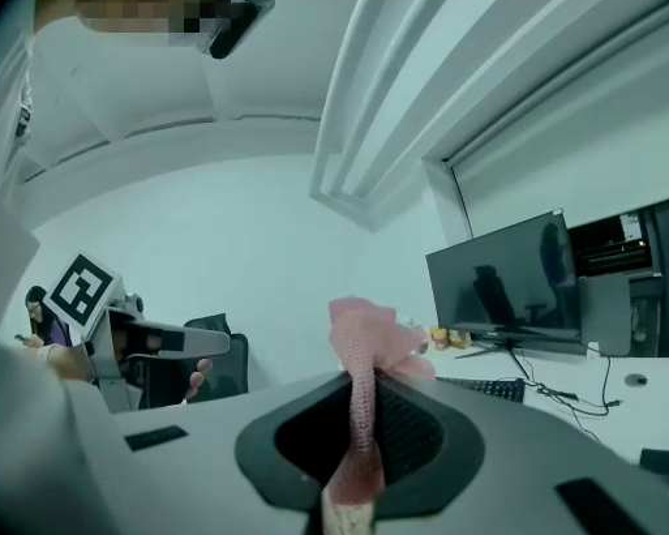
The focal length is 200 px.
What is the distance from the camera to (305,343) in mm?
1531

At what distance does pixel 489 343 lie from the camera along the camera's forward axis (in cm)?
65.9

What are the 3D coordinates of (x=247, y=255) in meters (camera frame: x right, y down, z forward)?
(-0.702, -0.100, 1.550)

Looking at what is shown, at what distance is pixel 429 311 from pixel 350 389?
4.156ft

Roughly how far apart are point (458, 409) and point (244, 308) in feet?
5.35

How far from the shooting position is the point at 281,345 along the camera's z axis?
1.49 meters

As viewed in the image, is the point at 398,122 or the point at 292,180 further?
the point at 292,180

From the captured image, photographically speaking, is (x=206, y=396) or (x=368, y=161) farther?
(x=368, y=161)

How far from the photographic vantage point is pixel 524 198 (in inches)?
25.23

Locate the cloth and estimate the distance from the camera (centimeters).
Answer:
[365, 386], 8.5 centimeters

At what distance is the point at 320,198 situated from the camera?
1.76 m

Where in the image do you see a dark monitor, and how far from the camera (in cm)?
[504,287], 50.3 cm

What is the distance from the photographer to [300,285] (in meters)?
1.60

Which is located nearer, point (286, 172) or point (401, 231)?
point (401, 231)

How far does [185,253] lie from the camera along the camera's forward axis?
4.743 ft

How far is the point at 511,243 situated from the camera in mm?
463

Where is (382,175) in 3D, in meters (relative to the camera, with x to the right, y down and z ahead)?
(0.377, -0.752, 1.489)

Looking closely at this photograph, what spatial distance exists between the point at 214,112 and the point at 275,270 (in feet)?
6.17

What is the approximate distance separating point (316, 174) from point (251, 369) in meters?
1.58

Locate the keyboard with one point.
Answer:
(484, 389)
